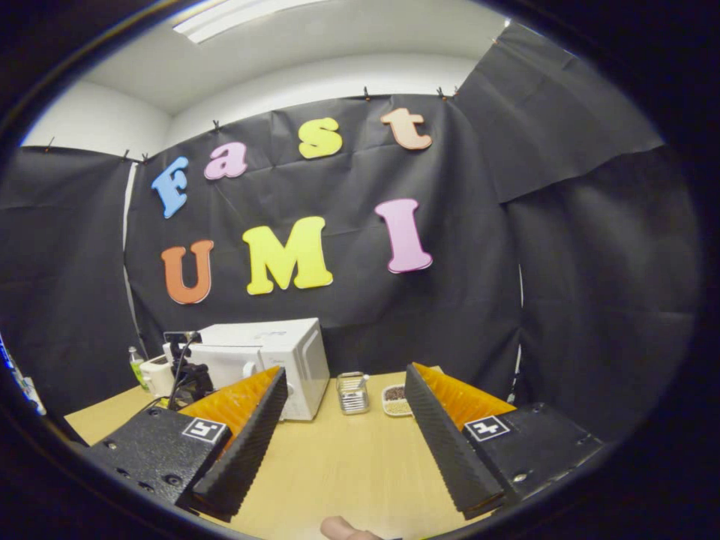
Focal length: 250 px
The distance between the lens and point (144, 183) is 850 mm.
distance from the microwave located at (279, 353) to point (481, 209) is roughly 902 mm
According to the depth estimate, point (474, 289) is 849 mm from the camera.
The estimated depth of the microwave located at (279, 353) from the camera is 446 mm.
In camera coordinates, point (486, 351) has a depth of 838 mm.
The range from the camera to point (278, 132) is 883 mm.
